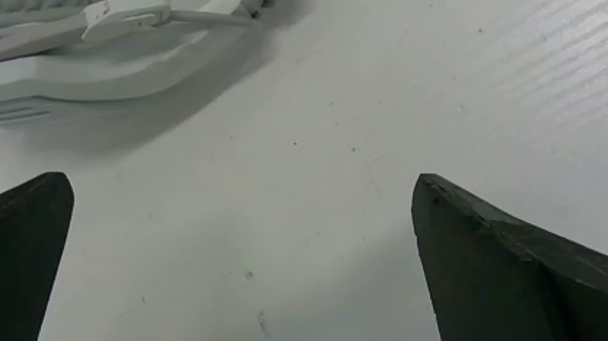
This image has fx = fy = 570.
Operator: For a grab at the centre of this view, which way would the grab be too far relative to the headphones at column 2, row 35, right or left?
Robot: right
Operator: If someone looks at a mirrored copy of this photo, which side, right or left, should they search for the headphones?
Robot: right
